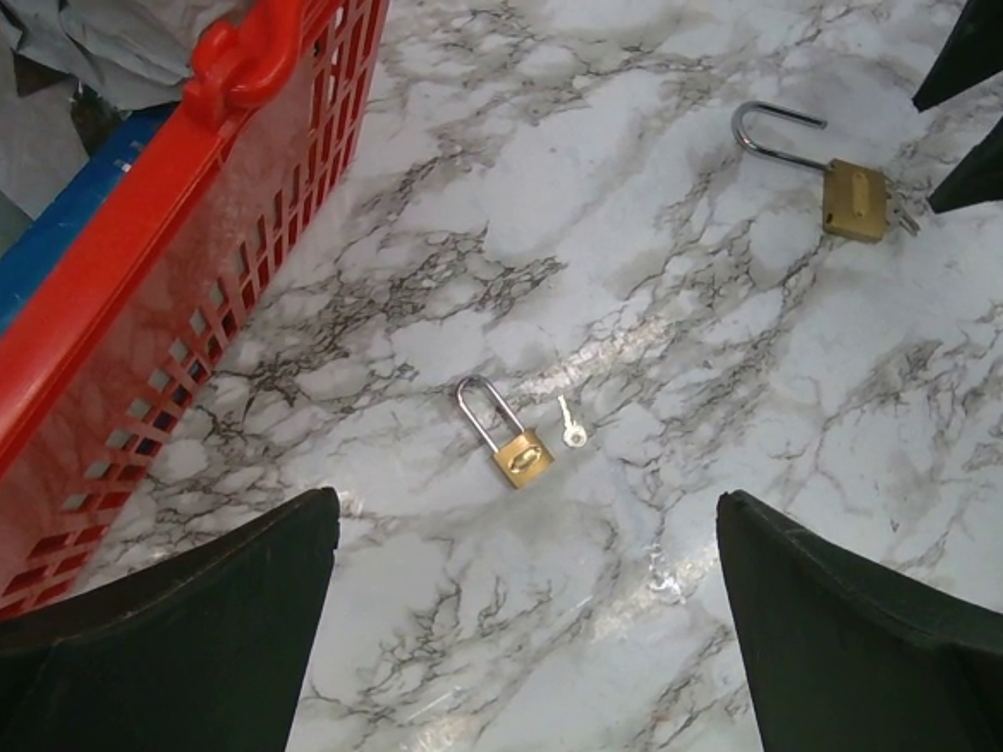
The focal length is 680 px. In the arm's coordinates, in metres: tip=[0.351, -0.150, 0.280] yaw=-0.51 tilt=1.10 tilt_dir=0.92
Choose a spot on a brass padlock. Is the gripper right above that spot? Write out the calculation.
Brass padlock: at (524, 455)
Where the gripper would land: (422, 540)
Offset right in the image: about 0.059 m
Offset up in the image: about 0.051 m
Image right, in the arm's axes = (cos(yaw), sin(yaw)) = (cos(-0.51), sin(-0.51)) = (0.873, -0.488)
Image up, in the arm's axes = (-sin(yaw), cos(yaw)) = (0.488, 0.873)
Move = offset right * image right + offset up * image up = 0.059 * (0.873, -0.488) + 0.051 * (0.488, 0.873) = (0.076, 0.016) m
New position = tip + move = (0.351, -0.150) + (0.076, 0.016) = (0.427, -0.134) m
Length of the move = sqrt(0.076^2 + 0.016^2) = 0.078 m
Lined up (within 0.02 m)? 0.078 >= 0.02, so no
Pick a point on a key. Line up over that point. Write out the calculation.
Key: at (574, 436)
Where the gripper would land: (422, 540)
Offset right in the image: about 0.093 m
Offset up in the image: about 0.066 m
Image right, in the arm's axes = (cos(yaw), sin(yaw)) = (cos(-0.51), sin(-0.51)) = (0.873, -0.488)
Image up, in the arm's axes = (-sin(yaw), cos(yaw)) = (0.488, 0.873)
Move = offset right * image right + offset up * image up = 0.093 * (0.873, -0.488) + 0.066 * (0.488, 0.873) = (0.113, 0.012) m
New position = tip + move = (0.351, -0.150) + (0.113, 0.012) = (0.464, -0.138) m
Length of the move = sqrt(0.113^2 + 0.012^2) = 0.114 m
Already lined up (within 0.02 m)? 0.114 >= 0.02, so no
